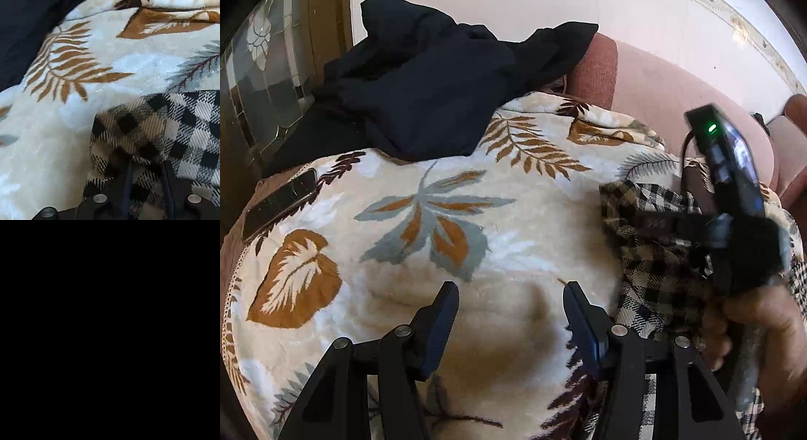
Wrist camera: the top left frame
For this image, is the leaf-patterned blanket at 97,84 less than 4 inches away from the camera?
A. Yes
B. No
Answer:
B. No
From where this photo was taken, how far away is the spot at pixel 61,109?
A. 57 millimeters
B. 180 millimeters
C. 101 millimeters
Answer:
B. 180 millimeters
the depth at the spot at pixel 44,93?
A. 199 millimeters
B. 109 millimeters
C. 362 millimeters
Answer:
A. 199 millimeters
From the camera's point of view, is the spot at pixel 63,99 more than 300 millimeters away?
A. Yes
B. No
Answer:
B. No
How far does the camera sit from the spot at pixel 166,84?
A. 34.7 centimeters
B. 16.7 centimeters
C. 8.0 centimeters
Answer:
B. 16.7 centimeters
